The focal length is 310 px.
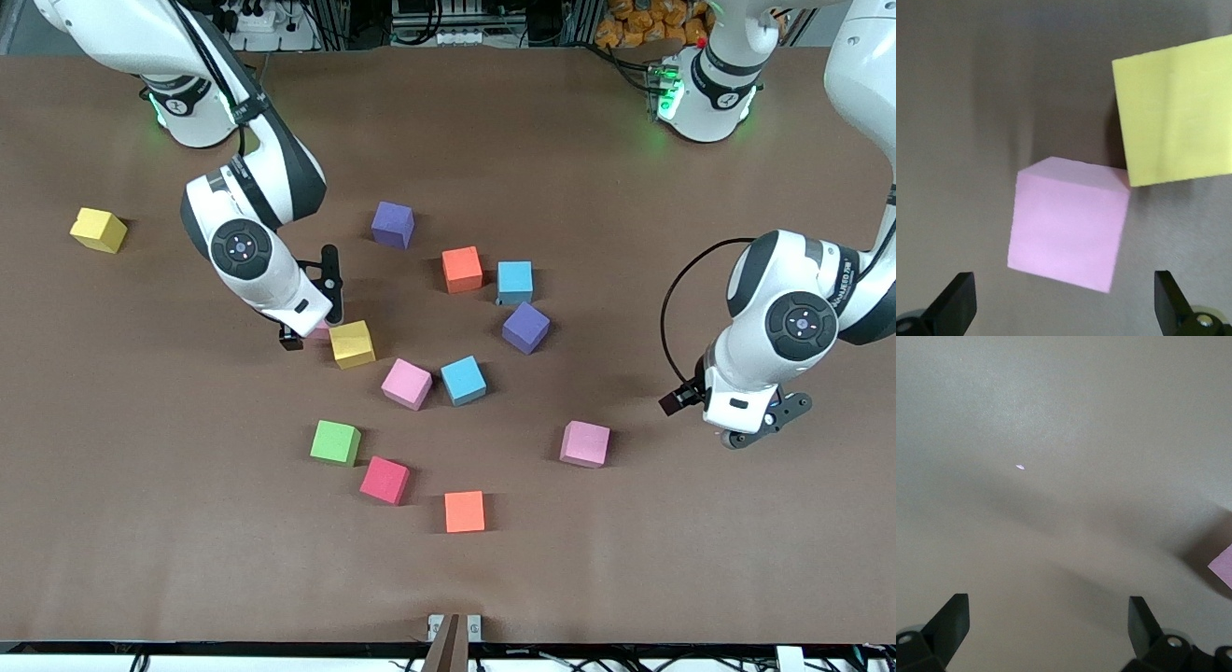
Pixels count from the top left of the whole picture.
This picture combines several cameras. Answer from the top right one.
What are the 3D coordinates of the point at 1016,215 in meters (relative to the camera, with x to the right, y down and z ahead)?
(-0.026, 0.026, 0.169)

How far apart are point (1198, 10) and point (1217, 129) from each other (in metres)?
0.091

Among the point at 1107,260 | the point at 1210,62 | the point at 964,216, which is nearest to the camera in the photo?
the point at 1210,62

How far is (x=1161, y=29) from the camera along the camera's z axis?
0.188 m

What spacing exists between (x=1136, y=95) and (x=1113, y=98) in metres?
0.062

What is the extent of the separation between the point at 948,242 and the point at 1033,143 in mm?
115

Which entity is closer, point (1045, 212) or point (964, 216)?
point (1045, 212)

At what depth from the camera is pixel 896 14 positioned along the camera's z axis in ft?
0.765

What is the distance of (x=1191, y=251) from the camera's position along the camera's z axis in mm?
209

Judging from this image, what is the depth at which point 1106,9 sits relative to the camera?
194 millimetres

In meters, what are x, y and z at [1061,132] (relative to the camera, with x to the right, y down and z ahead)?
(-0.001, -0.025, 0.218)

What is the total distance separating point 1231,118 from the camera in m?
0.134

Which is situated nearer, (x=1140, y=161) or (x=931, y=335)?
(x=931, y=335)

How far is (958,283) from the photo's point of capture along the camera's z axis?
0.138m

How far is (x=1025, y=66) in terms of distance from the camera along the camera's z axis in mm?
215

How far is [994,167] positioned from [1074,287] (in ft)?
0.369

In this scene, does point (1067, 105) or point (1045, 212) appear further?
point (1067, 105)

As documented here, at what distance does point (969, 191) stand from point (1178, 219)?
0.526 ft

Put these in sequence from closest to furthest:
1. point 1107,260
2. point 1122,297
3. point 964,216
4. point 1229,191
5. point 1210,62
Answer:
point 1210,62
point 1107,260
point 1229,191
point 1122,297
point 964,216

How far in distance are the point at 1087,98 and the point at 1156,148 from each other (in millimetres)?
80

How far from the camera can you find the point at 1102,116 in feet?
0.682

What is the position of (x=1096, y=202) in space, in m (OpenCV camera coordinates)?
(0.017, 0.018, 0.157)

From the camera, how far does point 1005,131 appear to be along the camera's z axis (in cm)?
22.9
